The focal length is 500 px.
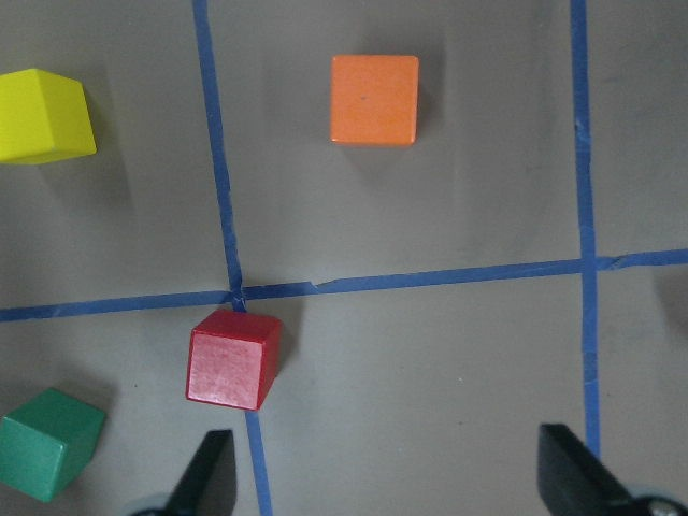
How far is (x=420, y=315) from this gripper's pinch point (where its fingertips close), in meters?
0.20

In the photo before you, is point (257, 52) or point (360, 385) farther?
point (360, 385)

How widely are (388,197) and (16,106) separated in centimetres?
23.6

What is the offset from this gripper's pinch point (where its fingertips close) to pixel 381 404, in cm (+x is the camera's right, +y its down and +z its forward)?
(1.4, 5.0, 20.5)

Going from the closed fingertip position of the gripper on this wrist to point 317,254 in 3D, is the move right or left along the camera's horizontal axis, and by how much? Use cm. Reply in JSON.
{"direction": "left", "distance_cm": 3.2}

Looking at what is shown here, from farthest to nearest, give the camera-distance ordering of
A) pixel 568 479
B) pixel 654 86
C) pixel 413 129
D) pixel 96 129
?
pixel 96 129 > pixel 654 86 > pixel 413 129 > pixel 568 479

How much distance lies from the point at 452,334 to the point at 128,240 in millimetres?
241

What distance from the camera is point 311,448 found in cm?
37.5

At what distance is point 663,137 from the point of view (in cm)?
32.3

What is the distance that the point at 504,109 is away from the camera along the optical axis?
1.074 feet

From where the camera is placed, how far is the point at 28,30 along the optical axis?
1.113 feet

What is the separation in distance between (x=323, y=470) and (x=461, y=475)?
10.3 cm

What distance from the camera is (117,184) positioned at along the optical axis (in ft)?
1.16

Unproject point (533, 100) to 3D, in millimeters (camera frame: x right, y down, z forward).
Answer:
(122, -103, 325)

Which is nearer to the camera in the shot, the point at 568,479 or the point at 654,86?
the point at 568,479

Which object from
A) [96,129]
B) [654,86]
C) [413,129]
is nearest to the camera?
[413,129]

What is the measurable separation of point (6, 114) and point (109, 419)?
0.23 m

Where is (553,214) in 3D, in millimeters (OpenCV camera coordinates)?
(139, -29, 336)

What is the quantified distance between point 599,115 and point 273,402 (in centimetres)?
30.0

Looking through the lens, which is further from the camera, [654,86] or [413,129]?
[654,86]

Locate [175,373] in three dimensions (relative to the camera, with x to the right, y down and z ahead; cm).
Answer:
(-12.7, 8.6, 37.3)

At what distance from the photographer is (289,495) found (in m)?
0.38

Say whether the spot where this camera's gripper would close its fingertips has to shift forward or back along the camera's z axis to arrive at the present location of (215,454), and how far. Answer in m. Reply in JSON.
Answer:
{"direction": "back", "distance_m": 0.031}

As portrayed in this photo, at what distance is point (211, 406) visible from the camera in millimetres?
375

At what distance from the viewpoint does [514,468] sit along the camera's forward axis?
366mm

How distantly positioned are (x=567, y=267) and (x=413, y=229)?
0.352 ft

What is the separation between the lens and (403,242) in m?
0.35
